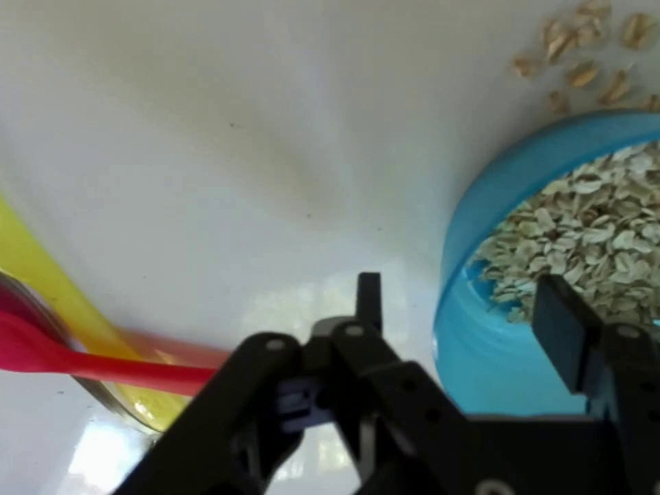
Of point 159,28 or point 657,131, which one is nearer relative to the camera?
point 657,131

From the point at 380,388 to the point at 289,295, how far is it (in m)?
0.107

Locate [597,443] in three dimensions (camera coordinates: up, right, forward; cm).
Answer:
(-3.5, 4.7, 8.6)

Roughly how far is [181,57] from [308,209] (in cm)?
6.1

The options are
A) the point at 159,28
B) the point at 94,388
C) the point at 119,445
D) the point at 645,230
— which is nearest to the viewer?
the point at 159,28

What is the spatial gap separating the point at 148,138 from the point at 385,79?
7.6 cm

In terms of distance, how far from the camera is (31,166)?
0.554ft

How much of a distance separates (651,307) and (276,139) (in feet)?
0.491

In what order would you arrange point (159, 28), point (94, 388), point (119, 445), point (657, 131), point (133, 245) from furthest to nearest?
point (119, 445) > point (94, 388) > point (133, 245) > point (159, 28) > point (657, 131)

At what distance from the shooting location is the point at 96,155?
6.55 inches

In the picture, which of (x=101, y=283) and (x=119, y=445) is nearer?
(x=101, y=283)

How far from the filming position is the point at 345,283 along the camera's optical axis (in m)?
0.195

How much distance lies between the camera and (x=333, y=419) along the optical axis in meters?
0.122

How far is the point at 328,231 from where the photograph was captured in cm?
18.1

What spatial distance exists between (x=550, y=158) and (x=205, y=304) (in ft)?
0.447

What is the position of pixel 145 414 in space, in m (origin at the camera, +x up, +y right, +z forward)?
(-0.076, -0.083, 0.235)

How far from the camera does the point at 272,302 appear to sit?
0.200 meters

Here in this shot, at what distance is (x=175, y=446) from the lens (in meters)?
0.088

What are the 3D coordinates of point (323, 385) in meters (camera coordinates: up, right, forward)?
(-0.032, -0.001, 0.116)

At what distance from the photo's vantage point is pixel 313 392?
0.116m

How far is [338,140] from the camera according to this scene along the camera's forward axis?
16.1cm

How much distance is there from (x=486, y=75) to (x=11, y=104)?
14.2cm

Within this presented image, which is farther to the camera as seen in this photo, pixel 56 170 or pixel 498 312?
pixel 498 312
